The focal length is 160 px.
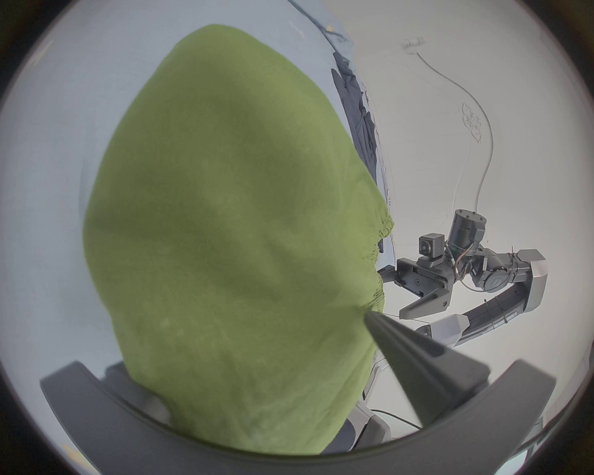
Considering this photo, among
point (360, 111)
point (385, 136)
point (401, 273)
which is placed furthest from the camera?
point (385, 136)

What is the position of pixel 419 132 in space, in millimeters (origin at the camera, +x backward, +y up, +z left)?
(-600, 538, -624)

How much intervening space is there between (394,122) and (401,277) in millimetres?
894

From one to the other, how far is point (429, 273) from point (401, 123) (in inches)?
35.29

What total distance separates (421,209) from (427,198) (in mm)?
66

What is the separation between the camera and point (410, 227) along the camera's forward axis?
0.70m

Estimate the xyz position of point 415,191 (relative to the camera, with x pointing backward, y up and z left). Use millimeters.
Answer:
(-668, 232, -588)

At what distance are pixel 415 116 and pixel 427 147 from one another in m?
0.19

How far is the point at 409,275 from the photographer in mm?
225

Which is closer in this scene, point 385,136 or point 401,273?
point 401,273

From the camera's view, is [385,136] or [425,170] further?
[385,136]

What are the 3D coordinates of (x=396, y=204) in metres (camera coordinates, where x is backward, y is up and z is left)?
(-0.736, 0.170, -0.512)

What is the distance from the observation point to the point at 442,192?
0.58m

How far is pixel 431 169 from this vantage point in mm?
600

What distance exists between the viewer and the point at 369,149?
48.3 centimetres

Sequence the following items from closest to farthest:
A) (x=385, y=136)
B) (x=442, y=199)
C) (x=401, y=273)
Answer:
1. (x=401, y=273)
2. (x=442, y=199)
3. (x=385, y=136)

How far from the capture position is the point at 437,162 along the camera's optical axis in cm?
57.6

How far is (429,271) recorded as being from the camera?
17.9 centimetres

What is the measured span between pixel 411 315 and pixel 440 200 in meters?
0.77

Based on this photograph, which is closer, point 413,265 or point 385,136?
point 413,265

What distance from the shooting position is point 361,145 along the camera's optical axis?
1.166 feet

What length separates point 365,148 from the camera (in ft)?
1.38

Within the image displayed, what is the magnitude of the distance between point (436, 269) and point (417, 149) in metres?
0.78
